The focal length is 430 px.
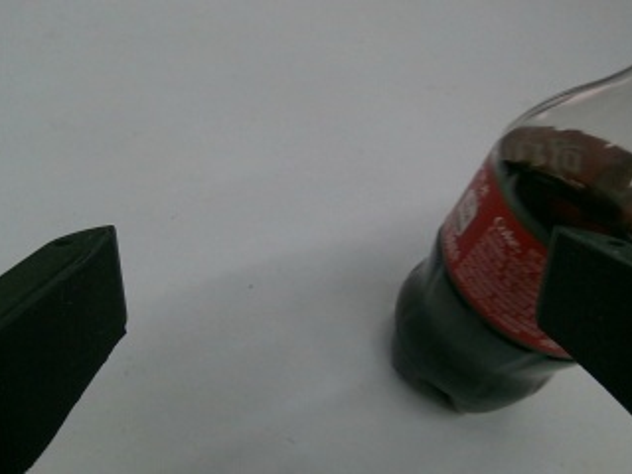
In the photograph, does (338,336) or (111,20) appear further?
(111,20)

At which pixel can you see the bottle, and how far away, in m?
(518, 277), 0.116 m

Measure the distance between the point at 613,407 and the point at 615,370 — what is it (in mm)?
143

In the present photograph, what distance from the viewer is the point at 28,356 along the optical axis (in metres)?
0.06

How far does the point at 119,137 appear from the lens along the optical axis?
0.754 ft

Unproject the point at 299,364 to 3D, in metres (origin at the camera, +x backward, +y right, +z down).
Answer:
(-0.172, -0.007, 0.051)

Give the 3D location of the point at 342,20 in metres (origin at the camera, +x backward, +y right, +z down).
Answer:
(-0.358, 0.022, -0.181)

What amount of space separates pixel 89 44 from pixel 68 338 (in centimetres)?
27.3

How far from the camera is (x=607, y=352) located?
7.9cm

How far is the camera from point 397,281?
206 mm

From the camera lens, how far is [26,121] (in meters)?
0.22

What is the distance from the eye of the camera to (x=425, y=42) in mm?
361

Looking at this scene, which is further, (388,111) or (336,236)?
(388,111)

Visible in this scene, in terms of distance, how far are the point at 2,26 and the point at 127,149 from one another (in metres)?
0.14

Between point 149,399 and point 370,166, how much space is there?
0.553 ft

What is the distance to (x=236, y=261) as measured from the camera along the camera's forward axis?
195 millimetres

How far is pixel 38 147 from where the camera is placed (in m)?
0.21
